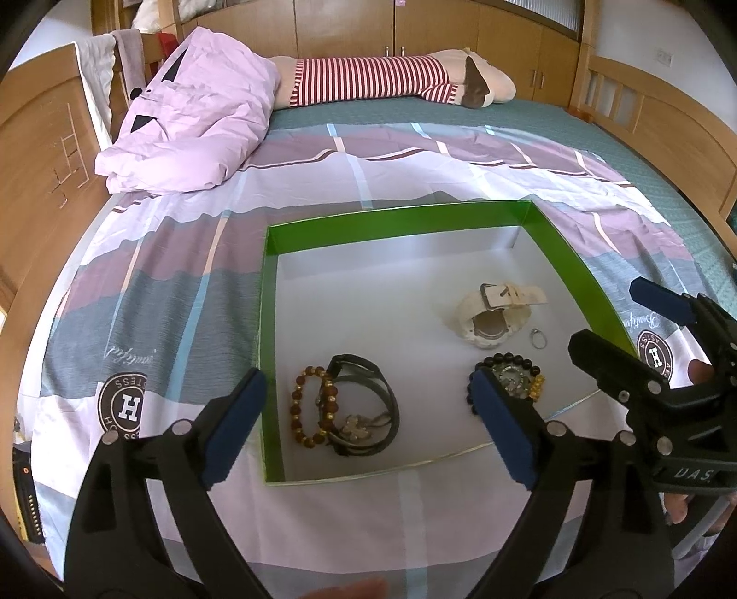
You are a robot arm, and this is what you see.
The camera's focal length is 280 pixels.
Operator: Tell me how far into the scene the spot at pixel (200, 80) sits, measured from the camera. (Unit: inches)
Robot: 16.0 in.
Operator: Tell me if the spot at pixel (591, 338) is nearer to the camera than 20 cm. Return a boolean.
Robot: True
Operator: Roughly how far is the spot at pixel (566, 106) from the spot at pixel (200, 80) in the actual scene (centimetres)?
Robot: 165.0 cm.
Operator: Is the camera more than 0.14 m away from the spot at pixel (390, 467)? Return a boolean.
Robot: True
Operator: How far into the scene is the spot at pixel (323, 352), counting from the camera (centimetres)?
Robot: 23.1 cm.
